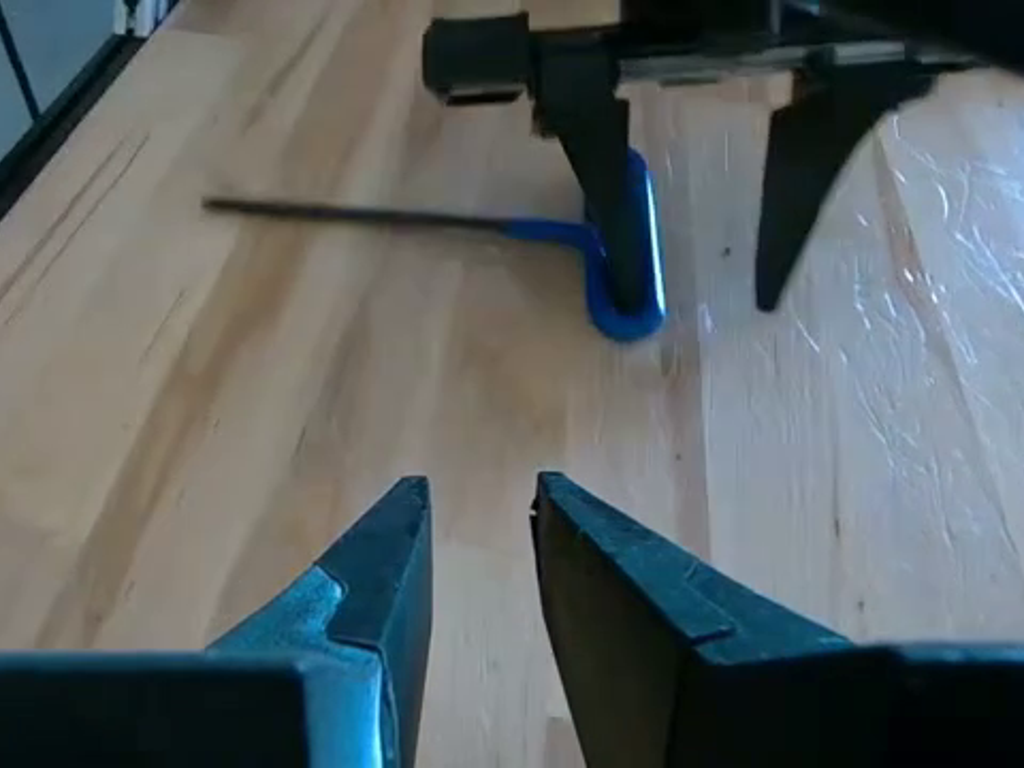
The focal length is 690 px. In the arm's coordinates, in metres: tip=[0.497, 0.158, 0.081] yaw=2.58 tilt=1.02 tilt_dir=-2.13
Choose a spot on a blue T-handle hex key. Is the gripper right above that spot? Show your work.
Blue T-handle hex key: pixel (626, 327)
Spot straight below the gripper: (464, 667)
Gap right in the picture ≈ 0.059 m
Gap up in the picture ≈ 0.113 m
Picture right, in the arm's axes = (cos(yaw), sin(yaw)) = (cos(2.58), sin(2.58)) = (-0.846, 0.533)
Picture up, in the arm's axes = (-sin(yaw), cos(yaw)) = (-0.533, -0.846)
Move = gap right · picture right + gap up · picture up = 0.059 · (-0.846, 0.533) + 0.113 · (-0.533, -0.846) = (-0.110, -0.064) m
Goal = tip + move = (0.497, 0.158) + (-0.110, -0.064) = (0.387, 0.094) m
Length of the move = √((-0.110)² + (-0.064)²) = 0.127 m
Lined up (within 0.02 m)? 0.127 ≥ 0.02, so no
